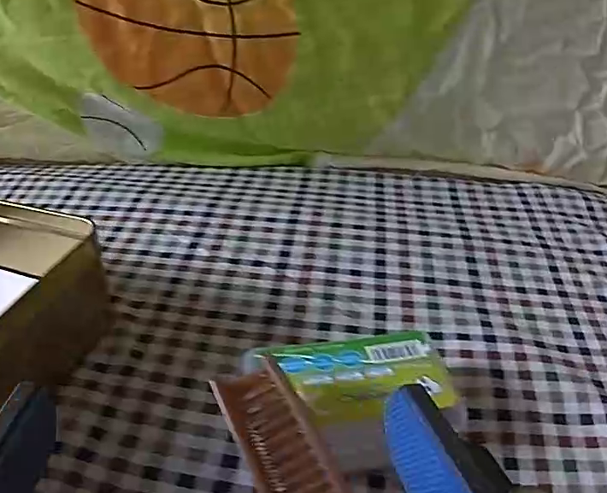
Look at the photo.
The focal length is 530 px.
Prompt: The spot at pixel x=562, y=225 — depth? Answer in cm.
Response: 34.1 cm

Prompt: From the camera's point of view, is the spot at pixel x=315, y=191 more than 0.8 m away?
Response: No

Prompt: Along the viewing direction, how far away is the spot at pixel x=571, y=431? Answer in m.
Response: 0.194 m

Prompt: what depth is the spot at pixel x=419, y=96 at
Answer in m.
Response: 0.353 m

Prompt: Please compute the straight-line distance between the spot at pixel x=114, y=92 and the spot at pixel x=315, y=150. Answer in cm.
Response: 15.5 cm

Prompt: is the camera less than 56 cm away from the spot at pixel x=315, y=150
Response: Yes

